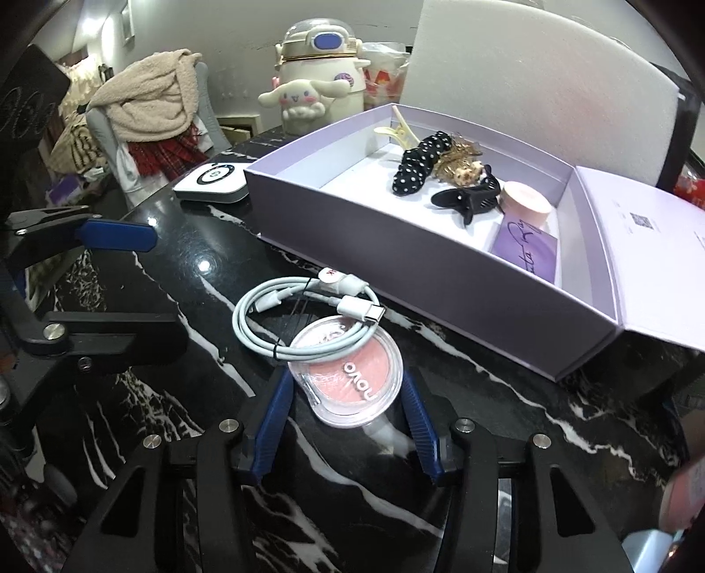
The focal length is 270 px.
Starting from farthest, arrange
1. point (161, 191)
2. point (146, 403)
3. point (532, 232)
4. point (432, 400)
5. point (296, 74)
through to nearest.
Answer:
point (161, 191), point (296, 74), point (532, 232), point (146, 403), point (432, 400)

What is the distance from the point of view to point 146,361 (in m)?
0.065

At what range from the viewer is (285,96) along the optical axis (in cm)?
20.5

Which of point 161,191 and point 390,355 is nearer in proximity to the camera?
point 390,355

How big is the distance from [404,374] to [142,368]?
0.499 feet

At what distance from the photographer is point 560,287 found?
0.508 ft

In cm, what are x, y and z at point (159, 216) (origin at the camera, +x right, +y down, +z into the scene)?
(-19.7, -8.9, 22.6)

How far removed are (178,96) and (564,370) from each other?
40.42 inches

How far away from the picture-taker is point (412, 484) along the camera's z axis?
0.317 ft

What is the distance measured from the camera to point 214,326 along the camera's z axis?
14.7 centimetres

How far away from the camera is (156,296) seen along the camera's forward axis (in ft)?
0.530

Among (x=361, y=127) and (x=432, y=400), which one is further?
(x=361, y=127)

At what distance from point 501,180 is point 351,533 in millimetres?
330

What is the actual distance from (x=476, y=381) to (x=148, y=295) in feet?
0.728

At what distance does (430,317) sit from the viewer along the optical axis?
0.146 metres

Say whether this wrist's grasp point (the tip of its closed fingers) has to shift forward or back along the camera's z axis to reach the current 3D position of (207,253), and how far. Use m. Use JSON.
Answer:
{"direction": "forward", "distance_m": 0.056}

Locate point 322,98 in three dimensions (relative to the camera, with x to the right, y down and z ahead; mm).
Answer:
(-24, -192, 205)

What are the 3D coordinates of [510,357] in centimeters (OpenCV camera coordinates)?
(9.0, 3.1, 12.9)

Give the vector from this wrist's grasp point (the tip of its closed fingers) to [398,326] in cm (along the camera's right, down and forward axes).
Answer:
(2.7, -2.3, 1.6)

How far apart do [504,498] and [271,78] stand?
3.203 feet

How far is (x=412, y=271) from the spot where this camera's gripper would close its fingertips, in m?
0.060

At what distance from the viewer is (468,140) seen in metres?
0.238

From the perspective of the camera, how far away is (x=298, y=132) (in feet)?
0.806

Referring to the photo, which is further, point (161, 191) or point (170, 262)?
point (161, 191)

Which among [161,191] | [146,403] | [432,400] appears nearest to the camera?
[432,400]

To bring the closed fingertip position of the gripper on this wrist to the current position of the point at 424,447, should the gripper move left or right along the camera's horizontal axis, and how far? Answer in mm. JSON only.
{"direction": "right", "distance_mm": 23}

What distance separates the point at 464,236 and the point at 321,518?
19.7 cm
